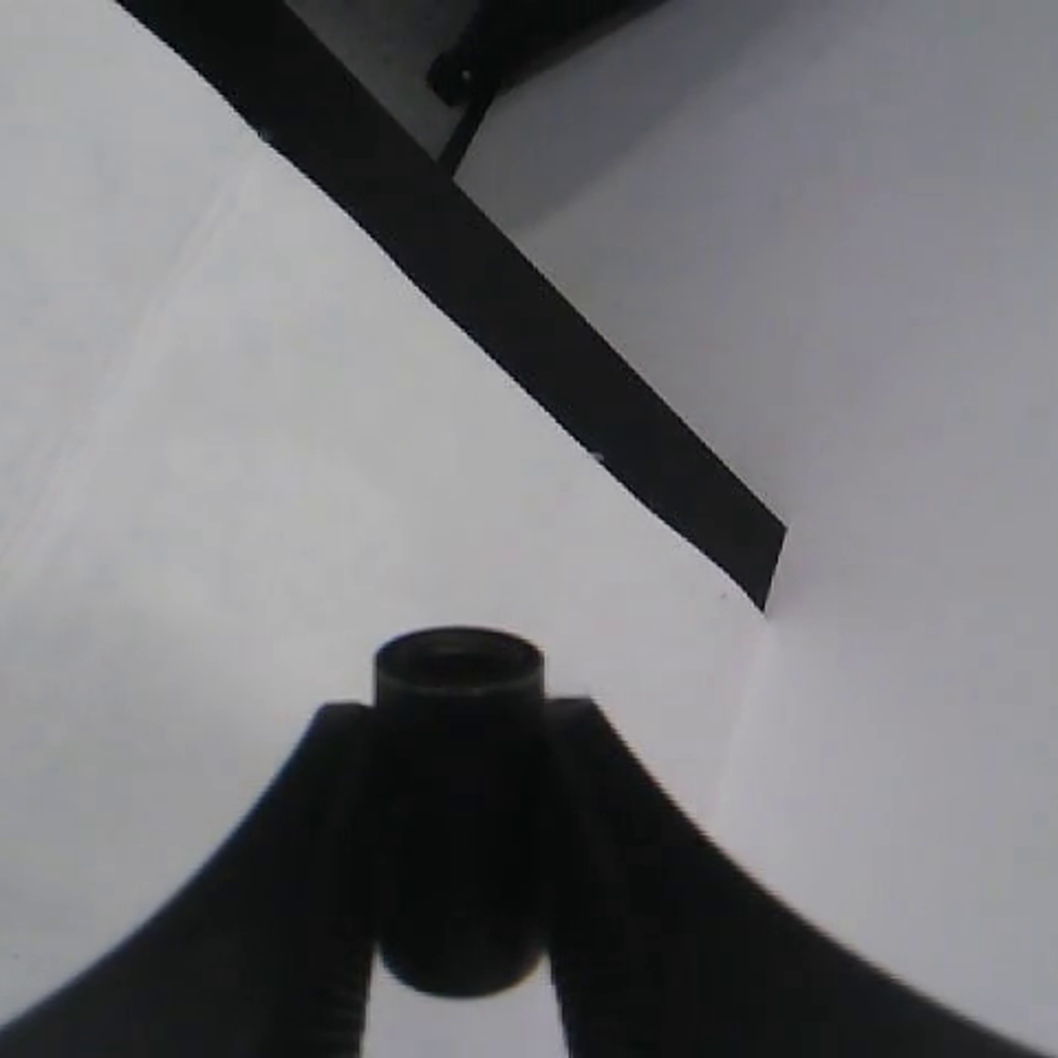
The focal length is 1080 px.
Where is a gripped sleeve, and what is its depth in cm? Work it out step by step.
Pixel: (455, 847)
Opposite edges: (461, 629), (461, 999)
Apparent size = 999 - 629 = 370 px
Physical size ≈ 3.8 cm
Distance = focal length × physical size / apparent size = 1080 × 3.8 / 370 = 11.1 cm
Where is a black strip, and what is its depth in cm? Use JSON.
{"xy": [472, 289], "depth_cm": 50.6}
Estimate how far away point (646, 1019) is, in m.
0.066
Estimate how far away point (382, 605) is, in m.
0.452
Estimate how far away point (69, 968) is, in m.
0.355
